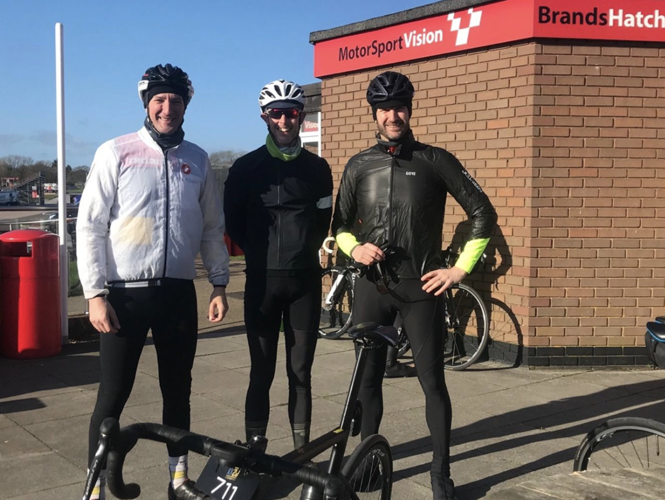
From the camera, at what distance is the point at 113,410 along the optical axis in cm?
354

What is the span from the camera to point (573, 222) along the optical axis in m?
6.94

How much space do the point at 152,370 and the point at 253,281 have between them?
3.13 metres

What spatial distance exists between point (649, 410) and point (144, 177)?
4.22 m

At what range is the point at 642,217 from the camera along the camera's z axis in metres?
7.00

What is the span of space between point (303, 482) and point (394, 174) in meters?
2.40

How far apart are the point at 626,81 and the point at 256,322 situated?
462 centimetres

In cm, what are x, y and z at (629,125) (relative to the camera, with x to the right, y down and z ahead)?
(269, -113, 692)

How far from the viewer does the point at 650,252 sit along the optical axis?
703cm

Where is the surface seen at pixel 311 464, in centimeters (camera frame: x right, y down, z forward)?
(-6, 59, 208)

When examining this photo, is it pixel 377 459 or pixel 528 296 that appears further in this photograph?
pixel 528 296

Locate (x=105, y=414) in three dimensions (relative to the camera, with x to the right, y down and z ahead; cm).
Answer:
(-107, 78, 354)

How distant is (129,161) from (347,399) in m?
1.51

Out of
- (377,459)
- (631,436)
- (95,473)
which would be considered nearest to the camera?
(95,473)

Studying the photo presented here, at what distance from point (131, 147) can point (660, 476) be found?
8.44ft

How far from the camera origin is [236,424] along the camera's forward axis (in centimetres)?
526

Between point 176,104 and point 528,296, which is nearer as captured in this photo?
point 176,104

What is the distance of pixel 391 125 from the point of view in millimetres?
3918

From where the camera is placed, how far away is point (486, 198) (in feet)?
13.1

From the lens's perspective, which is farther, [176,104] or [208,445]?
[176,104]

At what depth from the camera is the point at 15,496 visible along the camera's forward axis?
12.8 ft

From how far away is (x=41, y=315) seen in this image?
6.94 meters

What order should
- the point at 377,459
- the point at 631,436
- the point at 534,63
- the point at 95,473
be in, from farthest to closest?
the point at 534,63 > the point at 631,436 > the point at 377,459 > the point at 95,473
